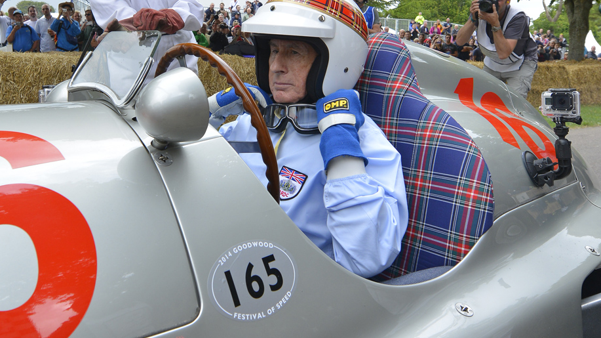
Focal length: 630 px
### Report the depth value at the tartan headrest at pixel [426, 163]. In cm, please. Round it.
137 cm

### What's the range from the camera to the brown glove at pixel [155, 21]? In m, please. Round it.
2.05 m

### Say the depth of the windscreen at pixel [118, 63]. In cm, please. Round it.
132 cm

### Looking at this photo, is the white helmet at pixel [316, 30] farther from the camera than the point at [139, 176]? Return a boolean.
true

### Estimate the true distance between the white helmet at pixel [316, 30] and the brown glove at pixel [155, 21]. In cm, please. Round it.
78 cm

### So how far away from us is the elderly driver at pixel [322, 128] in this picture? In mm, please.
1294 mm

